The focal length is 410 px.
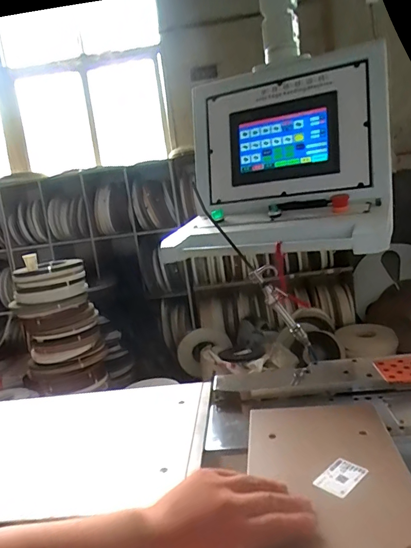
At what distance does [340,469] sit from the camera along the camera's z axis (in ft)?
1.626

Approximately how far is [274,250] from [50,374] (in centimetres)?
205.9

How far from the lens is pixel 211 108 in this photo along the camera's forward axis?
1.128m

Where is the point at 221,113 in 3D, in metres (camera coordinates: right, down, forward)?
(0.044, -0.439, 1.128)

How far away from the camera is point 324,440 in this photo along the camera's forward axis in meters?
0.557

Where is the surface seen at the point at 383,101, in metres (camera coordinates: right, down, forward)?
(0.404, -0.391, 0.934)

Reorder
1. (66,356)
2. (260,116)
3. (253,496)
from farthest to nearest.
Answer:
(66,356), (260,116), (253,496)

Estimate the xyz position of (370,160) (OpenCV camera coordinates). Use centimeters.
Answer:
(37.8, -26.0, 94.4)

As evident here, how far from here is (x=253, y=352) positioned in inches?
104.44

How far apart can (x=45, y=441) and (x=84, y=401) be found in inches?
4.97

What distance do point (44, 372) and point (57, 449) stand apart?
1700mm

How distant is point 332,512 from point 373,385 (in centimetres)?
32.7

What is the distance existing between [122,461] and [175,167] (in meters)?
2.294

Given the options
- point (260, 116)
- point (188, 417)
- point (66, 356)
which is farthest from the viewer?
point (66, 356)

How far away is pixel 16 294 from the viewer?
2.372 meters

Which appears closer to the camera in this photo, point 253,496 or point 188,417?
point 253,496

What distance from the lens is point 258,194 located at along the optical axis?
3.516ft

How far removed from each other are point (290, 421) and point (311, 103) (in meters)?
0.762

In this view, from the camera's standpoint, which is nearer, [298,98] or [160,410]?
[160,410]

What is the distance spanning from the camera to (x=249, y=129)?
42.51 inches

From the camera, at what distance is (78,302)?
8.099 feet

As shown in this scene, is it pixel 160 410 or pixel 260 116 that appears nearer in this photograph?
pixel 160 410

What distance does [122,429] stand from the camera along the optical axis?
0.854 meters
